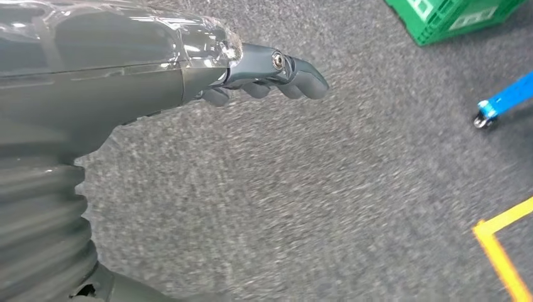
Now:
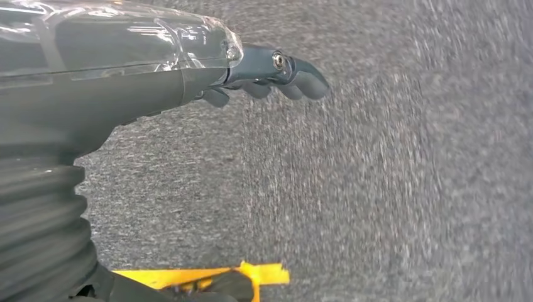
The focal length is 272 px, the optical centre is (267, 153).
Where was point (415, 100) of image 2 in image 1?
[345, 144]
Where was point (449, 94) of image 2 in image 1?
[372, 140]
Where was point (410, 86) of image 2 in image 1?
[340, 132]
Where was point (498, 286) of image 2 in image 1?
out of view
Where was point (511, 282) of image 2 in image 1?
out of view
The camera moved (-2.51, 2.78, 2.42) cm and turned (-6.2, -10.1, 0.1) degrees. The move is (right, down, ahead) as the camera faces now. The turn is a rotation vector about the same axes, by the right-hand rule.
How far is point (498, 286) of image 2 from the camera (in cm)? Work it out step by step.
Same point in image 1: out of view, so can't triangulate
Depth by eye ≈ 54.1 cm
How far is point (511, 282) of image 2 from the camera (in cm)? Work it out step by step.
Same point in image 1: out of view, so can't triangulate
Depth by eye ≈ 54.0 cm
